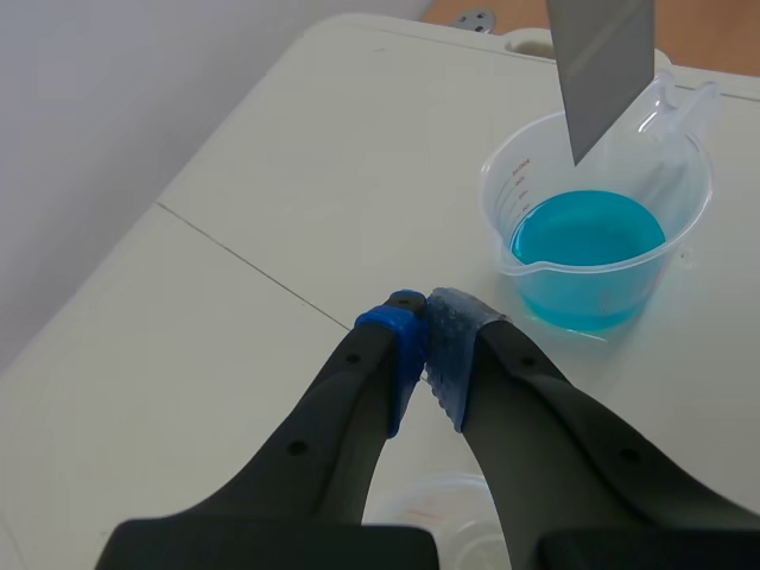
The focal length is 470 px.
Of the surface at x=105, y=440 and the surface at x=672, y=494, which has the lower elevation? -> The surface at x=105, y=440 is lower.
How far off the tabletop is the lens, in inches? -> It's 10.7 inches up.
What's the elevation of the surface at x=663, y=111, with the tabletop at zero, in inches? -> Its height is 3.1 inches.
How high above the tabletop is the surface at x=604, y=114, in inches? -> Its height is 3.2 inches.
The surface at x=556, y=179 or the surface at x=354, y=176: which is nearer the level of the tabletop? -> The surface at x=354, y=176 is lower.
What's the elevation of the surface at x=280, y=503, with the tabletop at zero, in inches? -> Its height is 8.6 inches.
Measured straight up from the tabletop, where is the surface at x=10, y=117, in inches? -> It's 3.8 inches up.
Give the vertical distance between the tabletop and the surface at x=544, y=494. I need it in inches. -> It's 7.6 inches up.
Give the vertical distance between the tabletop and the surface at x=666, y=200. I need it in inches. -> It's 1.8 inches up.
